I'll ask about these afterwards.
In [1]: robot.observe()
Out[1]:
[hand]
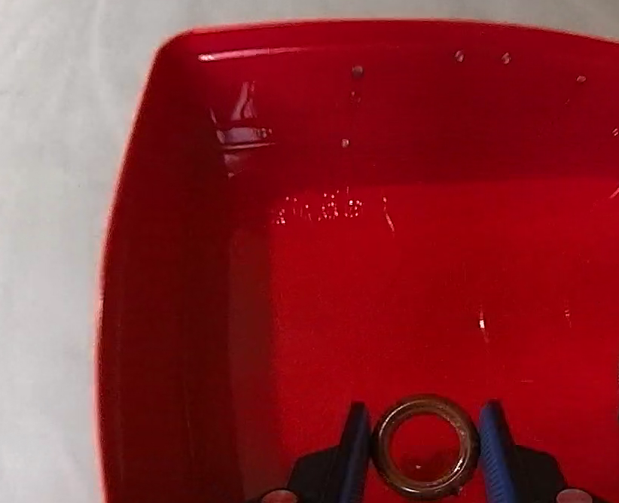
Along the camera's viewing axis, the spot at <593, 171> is 19.8cm out.
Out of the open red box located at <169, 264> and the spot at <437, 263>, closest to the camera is the open red box located at <169, 264>.
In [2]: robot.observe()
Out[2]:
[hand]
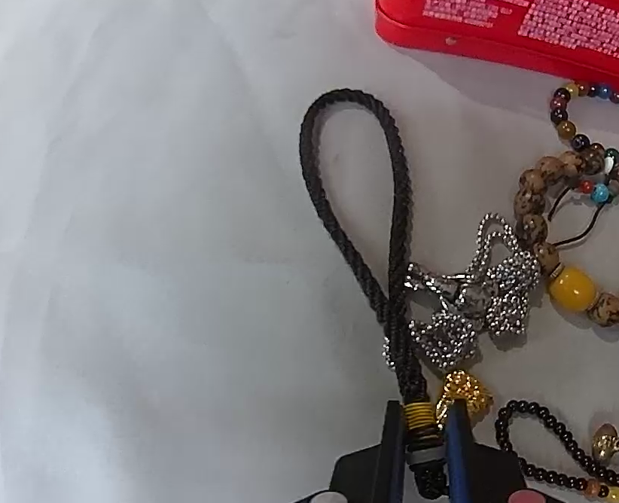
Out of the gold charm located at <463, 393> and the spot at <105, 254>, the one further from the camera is the spot at <105, 254>.
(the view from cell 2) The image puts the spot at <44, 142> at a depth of 16.3cm.
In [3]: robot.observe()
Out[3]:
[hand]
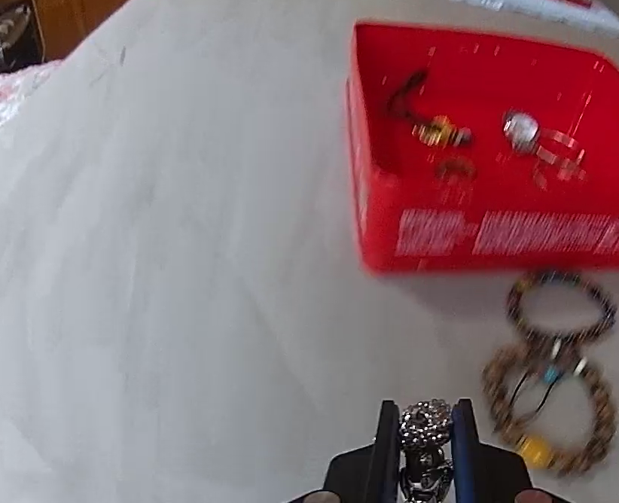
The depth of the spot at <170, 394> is 21.5cm.
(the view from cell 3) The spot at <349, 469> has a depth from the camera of 9.0cm.
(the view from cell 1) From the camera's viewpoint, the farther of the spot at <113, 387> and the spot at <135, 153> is the spot at <135, 153>.
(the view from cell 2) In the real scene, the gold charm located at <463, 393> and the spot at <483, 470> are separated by 3.9cm, point to point.
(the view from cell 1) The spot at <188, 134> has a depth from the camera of 17.1cm.
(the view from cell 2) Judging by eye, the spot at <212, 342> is 12.9cm from the camera.
